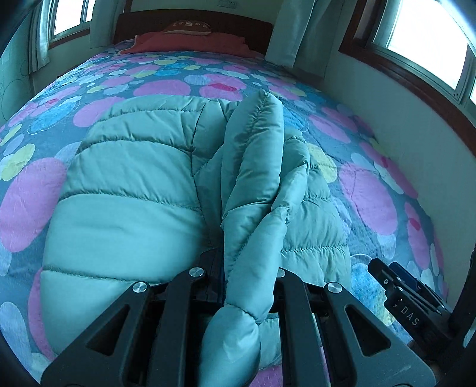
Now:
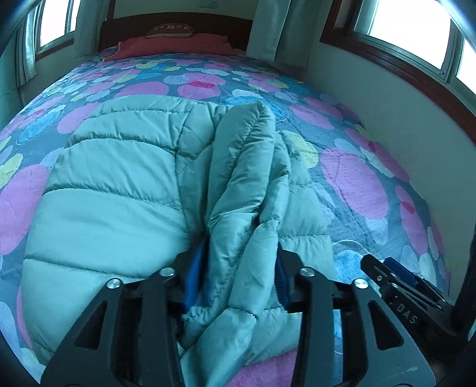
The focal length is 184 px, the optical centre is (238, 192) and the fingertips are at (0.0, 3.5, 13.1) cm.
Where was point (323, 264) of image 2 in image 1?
[343, 272]
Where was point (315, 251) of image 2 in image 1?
[337, 260]
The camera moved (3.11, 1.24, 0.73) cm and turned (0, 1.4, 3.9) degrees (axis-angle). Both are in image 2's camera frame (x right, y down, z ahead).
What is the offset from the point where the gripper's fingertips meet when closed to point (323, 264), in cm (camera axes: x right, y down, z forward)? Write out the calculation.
In image 1: (343, 272)
Lens distortion: too large to triangulate
Depth by eye ~ 12.5 cm
Right of the camera ~ 6.7 cm
Down from the camera ~ 5.7 cm
From the fingertips = (right, down, depth) - fingertips = (6.7, 5.7, 12.5) - (0.0, 3.5, 13.1) = (6.7, 2.2, -0.6) cm
Between the fingers? no
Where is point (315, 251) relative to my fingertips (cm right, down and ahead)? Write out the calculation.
In image 1: (337, 260)
Lens distortion: too large to triangulate
Depth by eye ~ 13.1 cm
Right of the camera ~ 6.1 cm
Down from the camera ~ 4.6 cm
From the fingertips = (right, down, depth) - fingertips = (6.1, 4.6, 13.1) - (0.0, 3.5, 13.1) = (6.1, 1.1, 0.0) cm
Between the fingers? no
